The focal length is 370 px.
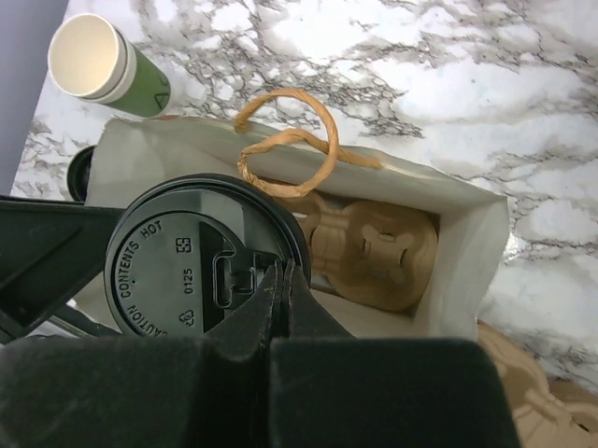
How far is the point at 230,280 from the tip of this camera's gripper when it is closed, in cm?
2.3

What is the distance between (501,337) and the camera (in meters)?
0.32

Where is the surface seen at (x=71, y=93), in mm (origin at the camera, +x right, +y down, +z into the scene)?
(-245, -141, 385)

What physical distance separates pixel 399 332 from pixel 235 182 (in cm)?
24.4

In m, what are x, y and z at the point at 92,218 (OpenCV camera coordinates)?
(-0.109, -0.004, 0.190)

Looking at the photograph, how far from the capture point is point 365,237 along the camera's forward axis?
41.2cm

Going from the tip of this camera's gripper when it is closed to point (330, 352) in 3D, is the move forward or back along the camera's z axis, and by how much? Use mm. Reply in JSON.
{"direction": "back", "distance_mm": 116}

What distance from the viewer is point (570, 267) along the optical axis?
386mm

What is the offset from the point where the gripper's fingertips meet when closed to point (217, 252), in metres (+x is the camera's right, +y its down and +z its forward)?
(-0.028, -0.009, 0.000)

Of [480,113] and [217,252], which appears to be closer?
[217,252]

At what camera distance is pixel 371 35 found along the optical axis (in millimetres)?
438

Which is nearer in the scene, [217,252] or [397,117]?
[217,252]

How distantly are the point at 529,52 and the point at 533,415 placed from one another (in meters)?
0.37

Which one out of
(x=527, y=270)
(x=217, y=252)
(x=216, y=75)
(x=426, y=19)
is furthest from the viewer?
(x=216, y=75)

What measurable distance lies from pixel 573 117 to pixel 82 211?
18.25 inches

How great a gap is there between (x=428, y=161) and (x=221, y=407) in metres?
0.42

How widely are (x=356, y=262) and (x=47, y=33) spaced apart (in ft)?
1.91

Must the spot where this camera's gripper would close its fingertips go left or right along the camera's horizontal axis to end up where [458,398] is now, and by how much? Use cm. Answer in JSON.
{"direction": "right", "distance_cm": 1.9}

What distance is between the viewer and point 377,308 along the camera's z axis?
37.6 cm

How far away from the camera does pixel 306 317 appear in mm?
91

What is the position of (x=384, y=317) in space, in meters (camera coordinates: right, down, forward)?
(0.082, 0.091, 0.361)

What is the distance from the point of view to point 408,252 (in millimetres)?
379

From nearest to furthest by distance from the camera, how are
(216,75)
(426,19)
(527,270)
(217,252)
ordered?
(217,252), (527,270), (426,19), (216,75)

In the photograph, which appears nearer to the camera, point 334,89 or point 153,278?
point 153,278

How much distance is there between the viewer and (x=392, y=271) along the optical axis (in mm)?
404

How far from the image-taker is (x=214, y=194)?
0.15 m

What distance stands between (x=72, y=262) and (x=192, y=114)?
0.35m
